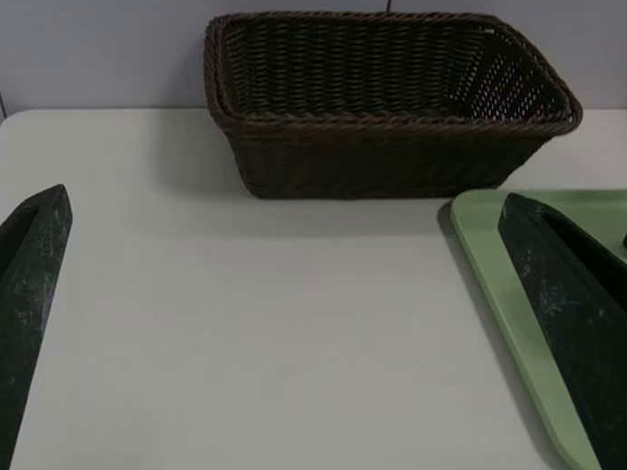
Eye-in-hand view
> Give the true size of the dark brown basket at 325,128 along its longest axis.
11.4 in
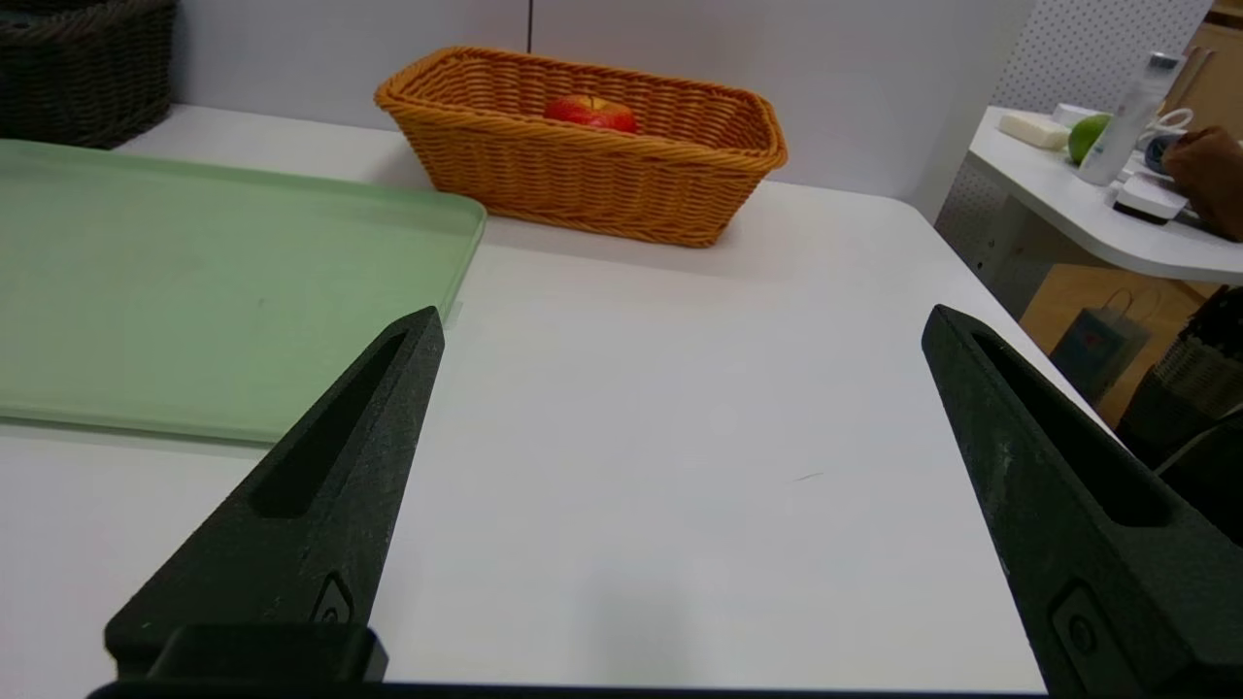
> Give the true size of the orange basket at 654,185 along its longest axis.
10.0 in
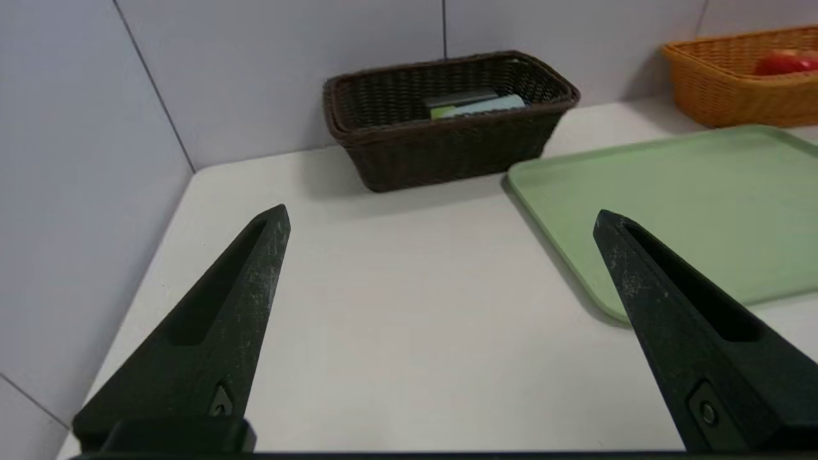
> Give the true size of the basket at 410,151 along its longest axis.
10.8 in
